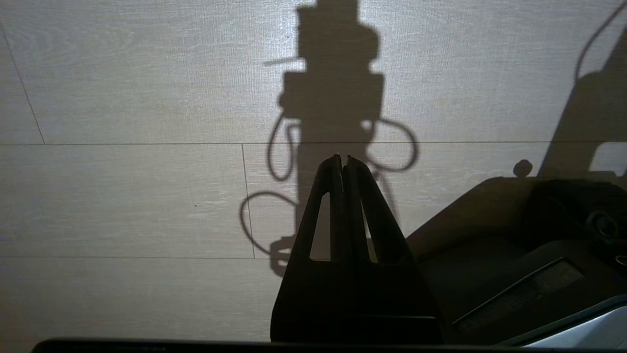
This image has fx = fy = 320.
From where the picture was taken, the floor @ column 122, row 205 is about 19.2 inches away.
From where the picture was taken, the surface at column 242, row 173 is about 18.2 inches away.
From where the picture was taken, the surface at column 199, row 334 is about 23.5 inches away.
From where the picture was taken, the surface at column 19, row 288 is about 22.2 inches away.
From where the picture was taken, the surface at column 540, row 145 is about 17.3 inches away.
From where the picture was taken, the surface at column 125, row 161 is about 18.1 inches away.
